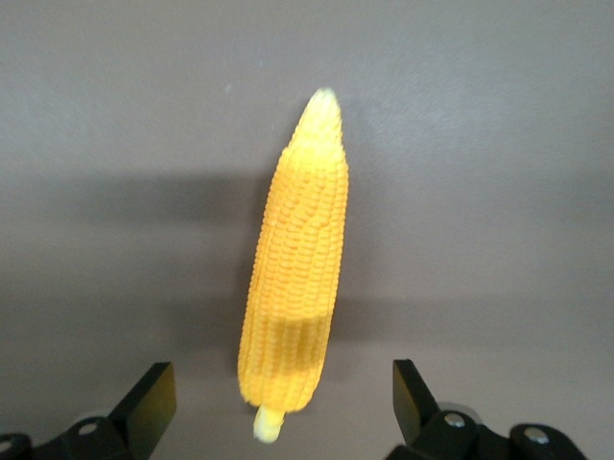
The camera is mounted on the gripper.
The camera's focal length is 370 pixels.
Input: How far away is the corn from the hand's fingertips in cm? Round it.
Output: about 5 cm
